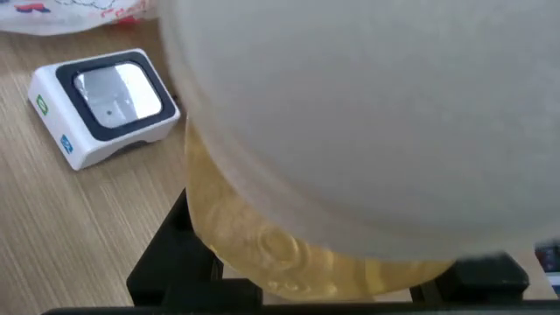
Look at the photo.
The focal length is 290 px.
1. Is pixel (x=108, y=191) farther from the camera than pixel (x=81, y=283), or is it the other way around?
Pixel (x=108, y=191)
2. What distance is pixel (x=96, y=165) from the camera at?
Approximately 313 mm
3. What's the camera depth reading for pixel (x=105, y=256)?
Approximately 289 mm
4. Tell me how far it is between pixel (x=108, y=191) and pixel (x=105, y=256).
Approximately 69 mm
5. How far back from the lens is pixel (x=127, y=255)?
Approximately 303 mm
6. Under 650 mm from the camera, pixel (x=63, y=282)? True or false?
True
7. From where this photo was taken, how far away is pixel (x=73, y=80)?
Approximately 274 mm
